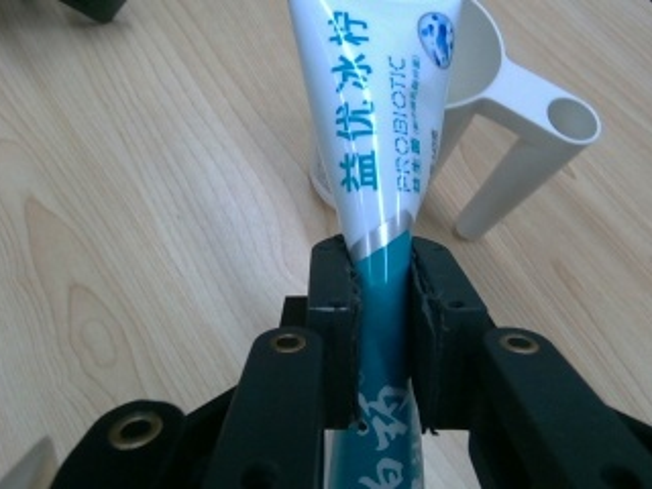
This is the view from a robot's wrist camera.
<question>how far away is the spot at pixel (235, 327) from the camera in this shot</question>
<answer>It's about 21.5 centimeters away.</answer>
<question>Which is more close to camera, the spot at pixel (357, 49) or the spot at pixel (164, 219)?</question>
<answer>The spot at pixel (357, 49), it seems.</answer>
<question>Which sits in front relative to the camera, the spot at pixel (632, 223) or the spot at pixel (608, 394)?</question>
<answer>The spot at pixel (608, 394), it seems.</answer>
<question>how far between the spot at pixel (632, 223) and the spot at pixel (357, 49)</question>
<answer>I get 25.3 centimeters.</answer>
